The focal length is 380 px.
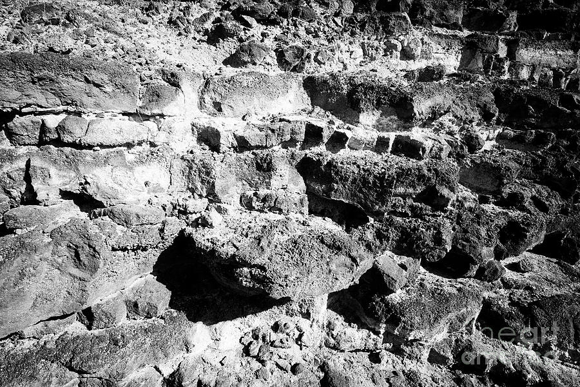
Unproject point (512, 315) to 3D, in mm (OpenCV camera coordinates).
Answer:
(1255, 685, 2117)

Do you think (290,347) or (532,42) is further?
(532,42)

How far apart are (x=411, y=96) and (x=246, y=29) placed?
3.03 feet

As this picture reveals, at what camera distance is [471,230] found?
7.10 feet

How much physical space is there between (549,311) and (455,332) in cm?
51

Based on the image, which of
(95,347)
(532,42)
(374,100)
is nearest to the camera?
(95,347)

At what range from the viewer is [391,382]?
6.55ft

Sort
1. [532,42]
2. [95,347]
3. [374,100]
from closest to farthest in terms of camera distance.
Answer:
[95,347] < [374,100] < [532,42]

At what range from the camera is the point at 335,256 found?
179cm

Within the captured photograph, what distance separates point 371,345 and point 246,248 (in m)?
0.98

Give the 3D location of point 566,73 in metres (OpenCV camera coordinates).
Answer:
(1.78, -0.77, 2.42)

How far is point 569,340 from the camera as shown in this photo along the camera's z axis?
2.11 m

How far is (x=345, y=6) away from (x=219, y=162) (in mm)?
1177

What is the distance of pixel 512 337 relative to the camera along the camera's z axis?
215 centimetres

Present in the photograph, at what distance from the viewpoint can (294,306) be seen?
2.08m

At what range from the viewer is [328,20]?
206cm

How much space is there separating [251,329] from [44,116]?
1.42 meters

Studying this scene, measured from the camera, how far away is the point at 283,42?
1.99 m

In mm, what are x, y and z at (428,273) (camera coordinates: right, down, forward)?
(834, 478, 2254)

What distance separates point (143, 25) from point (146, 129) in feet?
1.75

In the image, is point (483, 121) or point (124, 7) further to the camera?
point (483, 121)

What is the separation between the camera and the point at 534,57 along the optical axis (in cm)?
242
